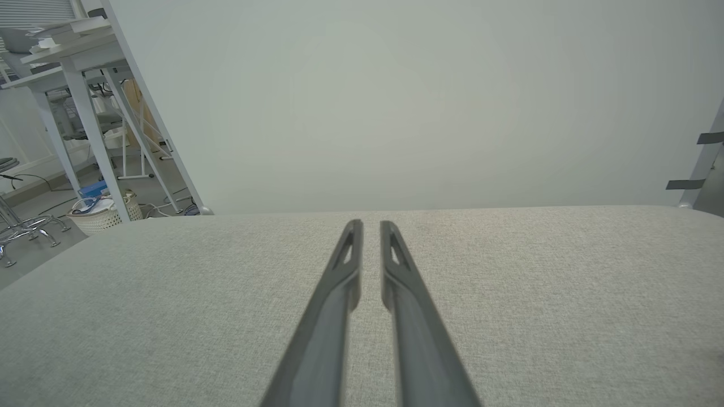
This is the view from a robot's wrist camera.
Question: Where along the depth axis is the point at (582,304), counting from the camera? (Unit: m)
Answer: roughly 0.23 meters

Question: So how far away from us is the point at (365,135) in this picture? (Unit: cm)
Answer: roughly 60 centimeters

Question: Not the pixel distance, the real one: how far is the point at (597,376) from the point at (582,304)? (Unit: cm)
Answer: roughly 6 centimeters

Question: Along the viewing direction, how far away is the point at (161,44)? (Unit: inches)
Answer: roughly 24 inches

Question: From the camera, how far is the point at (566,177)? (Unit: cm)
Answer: roughly 55 centimeters

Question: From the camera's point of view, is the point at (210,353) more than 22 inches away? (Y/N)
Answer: N

